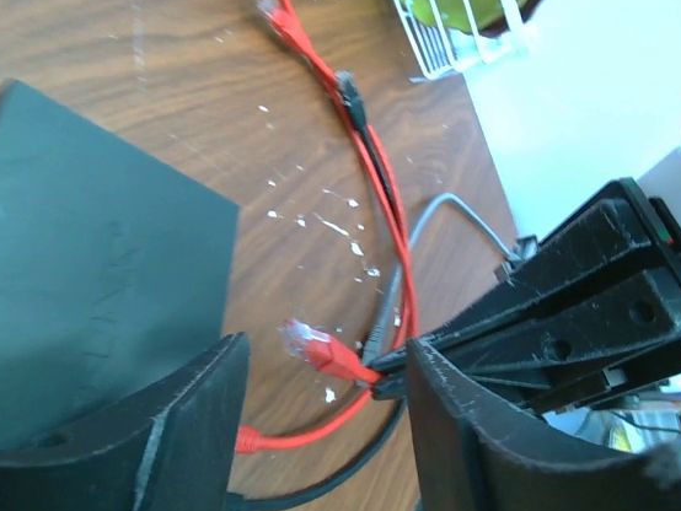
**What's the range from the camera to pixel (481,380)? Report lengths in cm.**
19.5 centimeters from the camera.

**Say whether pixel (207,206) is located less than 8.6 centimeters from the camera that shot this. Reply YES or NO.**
NO

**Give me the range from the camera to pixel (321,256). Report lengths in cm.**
31.2 centimeters.

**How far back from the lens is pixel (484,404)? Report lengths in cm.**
Close to 8.9 centimeters.

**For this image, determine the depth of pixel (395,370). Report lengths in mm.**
The depth is 206 millimeters.

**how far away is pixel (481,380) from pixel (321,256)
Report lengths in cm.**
14.6 centimeters

